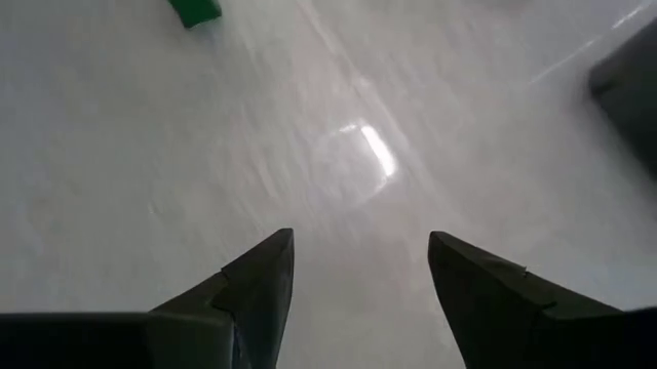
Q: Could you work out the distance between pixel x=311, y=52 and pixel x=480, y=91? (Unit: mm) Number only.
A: 136
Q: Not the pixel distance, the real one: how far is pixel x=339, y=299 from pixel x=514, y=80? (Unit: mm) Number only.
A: 215
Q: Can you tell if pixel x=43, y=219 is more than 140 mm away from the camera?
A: Yes.
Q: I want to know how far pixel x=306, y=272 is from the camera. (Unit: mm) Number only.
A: 239
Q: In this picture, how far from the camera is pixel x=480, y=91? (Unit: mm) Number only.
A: 256
